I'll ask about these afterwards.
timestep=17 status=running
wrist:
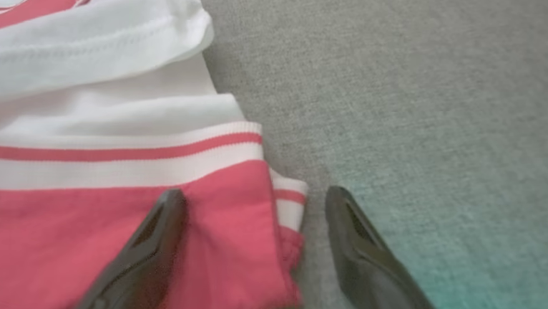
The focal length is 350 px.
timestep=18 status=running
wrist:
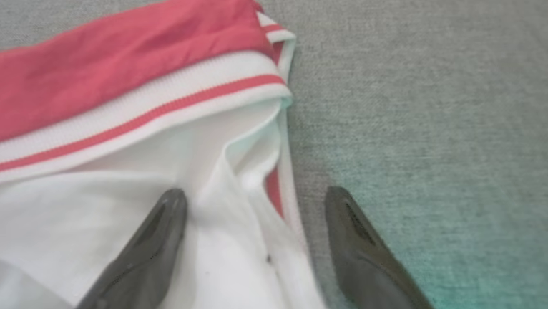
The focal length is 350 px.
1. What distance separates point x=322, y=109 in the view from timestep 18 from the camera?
11.5 centimetres
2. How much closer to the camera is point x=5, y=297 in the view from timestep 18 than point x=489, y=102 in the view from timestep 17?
3.5 centimetres
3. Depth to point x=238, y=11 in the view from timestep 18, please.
12.0 centimetres
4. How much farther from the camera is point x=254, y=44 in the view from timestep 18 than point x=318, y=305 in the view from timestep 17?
2.7 centimetres
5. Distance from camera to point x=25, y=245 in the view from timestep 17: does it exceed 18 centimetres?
no
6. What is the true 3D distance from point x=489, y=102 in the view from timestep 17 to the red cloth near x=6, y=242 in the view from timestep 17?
15.0 centimetres
